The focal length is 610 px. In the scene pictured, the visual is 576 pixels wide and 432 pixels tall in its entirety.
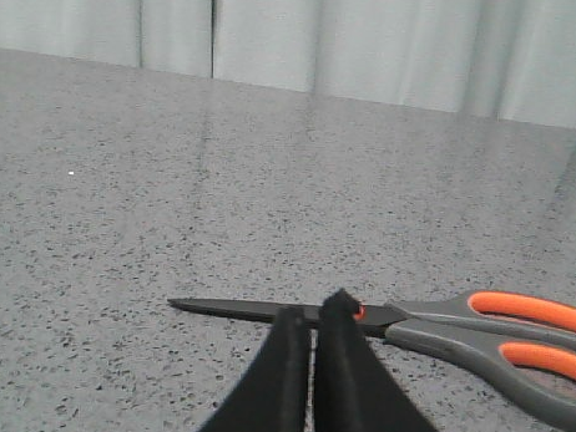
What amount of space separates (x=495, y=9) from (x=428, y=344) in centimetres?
46.1

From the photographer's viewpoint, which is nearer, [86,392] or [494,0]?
[86,392]

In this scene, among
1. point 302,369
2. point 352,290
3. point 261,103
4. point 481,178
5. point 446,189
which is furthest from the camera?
point 261,103

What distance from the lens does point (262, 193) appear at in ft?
1.307

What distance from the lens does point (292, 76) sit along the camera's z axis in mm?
626

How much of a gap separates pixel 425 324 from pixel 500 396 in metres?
0.042

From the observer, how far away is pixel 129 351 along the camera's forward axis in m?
0.250

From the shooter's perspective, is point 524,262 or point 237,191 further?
point 237,191

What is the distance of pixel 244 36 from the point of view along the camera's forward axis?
60.9 cm

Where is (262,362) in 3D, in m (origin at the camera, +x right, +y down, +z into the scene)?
(-0.004, 0.021, 0.092)

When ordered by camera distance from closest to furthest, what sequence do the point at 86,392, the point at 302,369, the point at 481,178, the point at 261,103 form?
the point at 302,369, the point at 86,392, the point at 481,178, the point at 261,103

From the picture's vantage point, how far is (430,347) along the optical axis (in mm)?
269

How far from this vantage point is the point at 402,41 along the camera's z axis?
611mm

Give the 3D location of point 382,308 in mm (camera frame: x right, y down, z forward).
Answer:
(44, 43, 286)

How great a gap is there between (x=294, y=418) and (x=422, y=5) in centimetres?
57.0

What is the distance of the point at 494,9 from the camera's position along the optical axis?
61.2 cm

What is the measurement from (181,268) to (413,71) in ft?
1.299

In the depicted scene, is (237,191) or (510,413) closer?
(510,413)

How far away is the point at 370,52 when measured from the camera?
634 millimetres

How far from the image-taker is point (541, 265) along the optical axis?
0.356 meters

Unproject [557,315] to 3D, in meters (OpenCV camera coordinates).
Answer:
(0.129, 0.047, 0.293)

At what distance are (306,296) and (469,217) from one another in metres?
0.159

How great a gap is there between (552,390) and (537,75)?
1.500 feet
